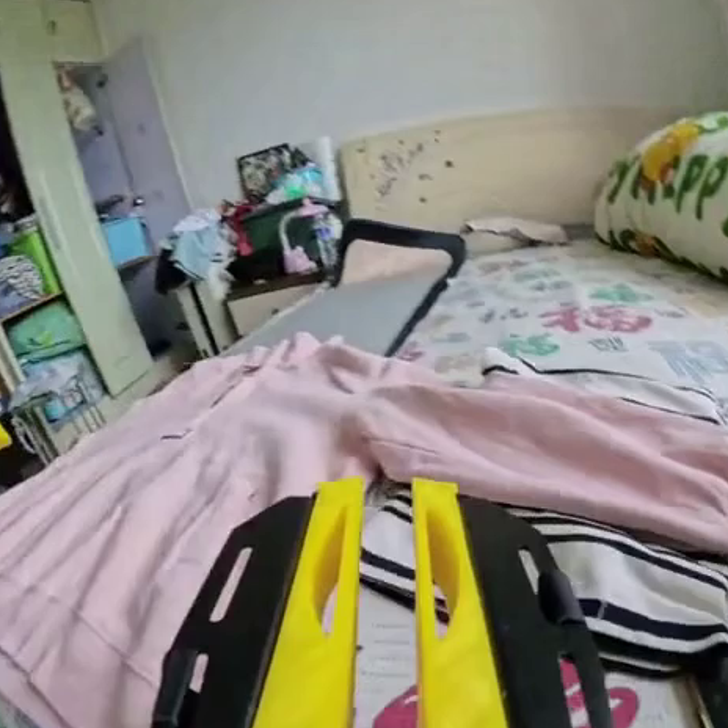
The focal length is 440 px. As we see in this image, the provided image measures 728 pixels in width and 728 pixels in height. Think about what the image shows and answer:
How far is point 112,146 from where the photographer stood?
2.894 meters

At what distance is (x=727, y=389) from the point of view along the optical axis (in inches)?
20.37

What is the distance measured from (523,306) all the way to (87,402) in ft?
8.642

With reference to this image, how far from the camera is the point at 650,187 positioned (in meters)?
1.337

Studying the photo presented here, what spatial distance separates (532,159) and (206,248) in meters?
1.788

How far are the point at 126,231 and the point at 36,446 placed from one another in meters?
1.812

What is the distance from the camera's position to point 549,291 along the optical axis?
3.823ft

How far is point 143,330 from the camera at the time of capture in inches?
126.23

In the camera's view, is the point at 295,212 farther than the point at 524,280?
Yes

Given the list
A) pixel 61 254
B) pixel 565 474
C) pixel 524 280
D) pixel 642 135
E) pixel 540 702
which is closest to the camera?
pixel 540 702

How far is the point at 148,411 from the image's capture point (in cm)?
87.1

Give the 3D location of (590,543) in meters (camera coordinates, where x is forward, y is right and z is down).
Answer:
(0.302, 0.183, 0.135)

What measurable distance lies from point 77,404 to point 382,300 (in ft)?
7.365

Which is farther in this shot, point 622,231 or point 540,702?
point 622,231

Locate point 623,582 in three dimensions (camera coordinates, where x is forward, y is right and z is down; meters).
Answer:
(0.267, 0.198, 0.154)

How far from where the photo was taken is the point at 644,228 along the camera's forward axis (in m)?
1.434

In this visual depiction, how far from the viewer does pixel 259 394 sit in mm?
798

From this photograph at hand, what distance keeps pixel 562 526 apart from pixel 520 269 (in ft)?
4.380

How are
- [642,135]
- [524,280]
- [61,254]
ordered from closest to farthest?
[524,280] < [642,135] < [61,254]

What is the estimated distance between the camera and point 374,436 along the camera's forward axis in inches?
20.13

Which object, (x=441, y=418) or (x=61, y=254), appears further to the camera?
(x=61, y=254)

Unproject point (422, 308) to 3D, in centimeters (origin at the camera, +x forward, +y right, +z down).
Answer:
(122.0, 15.9, -15.6)

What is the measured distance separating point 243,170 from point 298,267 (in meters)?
0.960
